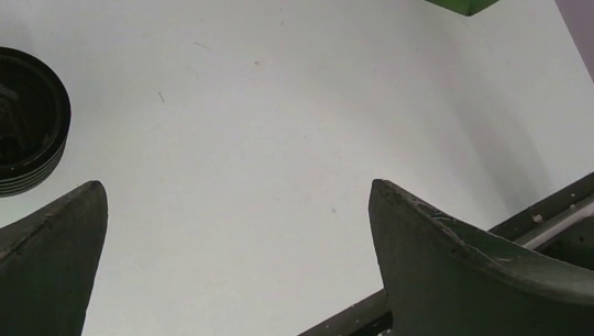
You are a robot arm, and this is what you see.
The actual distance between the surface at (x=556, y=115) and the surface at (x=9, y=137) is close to 66 centimetres.
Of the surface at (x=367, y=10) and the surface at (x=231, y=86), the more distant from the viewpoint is the surface at (x=367, y=10).
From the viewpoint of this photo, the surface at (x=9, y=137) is 29 centimetres away.
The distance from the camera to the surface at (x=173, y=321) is 38 centimetres.
